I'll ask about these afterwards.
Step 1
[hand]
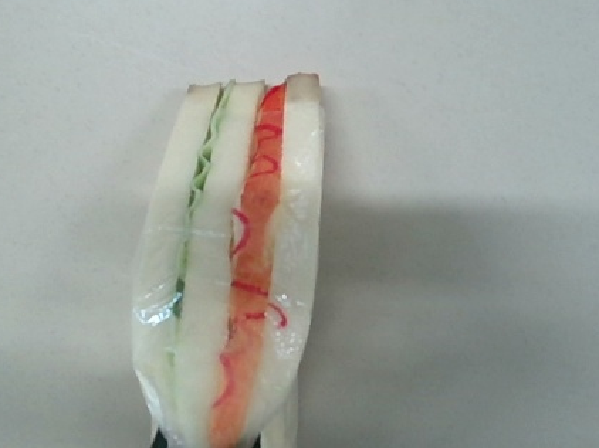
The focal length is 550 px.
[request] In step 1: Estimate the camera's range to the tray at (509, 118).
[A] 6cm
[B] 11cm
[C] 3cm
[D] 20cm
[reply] [D]
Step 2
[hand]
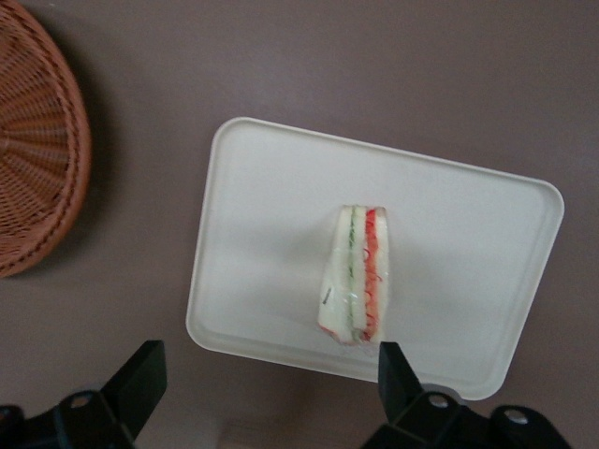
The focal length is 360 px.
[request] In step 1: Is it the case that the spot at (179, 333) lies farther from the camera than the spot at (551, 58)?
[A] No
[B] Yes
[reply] [A]
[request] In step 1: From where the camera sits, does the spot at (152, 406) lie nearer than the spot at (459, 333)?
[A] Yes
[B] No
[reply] [A]
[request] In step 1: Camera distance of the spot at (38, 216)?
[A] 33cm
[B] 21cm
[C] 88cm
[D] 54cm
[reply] [B]
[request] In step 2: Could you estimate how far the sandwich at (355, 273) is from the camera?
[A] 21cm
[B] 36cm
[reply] [B]
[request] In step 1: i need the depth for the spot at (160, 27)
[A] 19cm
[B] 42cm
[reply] [A]
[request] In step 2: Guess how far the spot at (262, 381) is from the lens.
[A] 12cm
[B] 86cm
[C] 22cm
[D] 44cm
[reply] [D]
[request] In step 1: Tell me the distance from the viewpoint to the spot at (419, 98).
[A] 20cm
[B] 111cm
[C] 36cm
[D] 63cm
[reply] [A]
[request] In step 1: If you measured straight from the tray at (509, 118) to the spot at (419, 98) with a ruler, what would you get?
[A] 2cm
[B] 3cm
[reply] [B]
